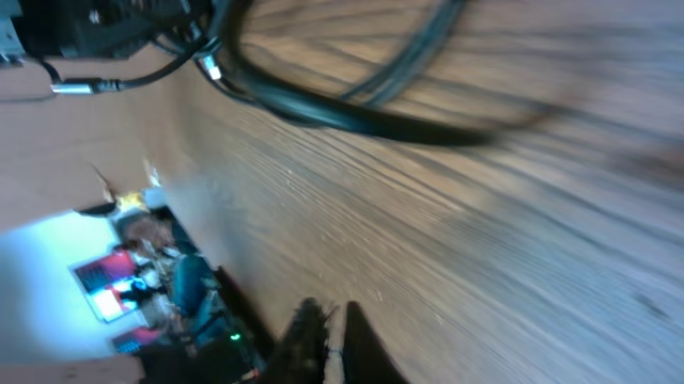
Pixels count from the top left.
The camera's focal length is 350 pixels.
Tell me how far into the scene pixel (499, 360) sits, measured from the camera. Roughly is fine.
5 inches from the camera.
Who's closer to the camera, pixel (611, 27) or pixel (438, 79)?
Closer: pixel (611, 27)
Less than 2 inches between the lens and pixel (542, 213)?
nope
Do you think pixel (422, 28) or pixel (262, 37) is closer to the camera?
Closer: pixel (422, 28)
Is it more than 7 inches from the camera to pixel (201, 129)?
yep
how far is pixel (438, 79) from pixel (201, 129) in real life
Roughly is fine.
13 inches or so.
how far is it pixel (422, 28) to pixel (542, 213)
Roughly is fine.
The distance is about 3 inches.
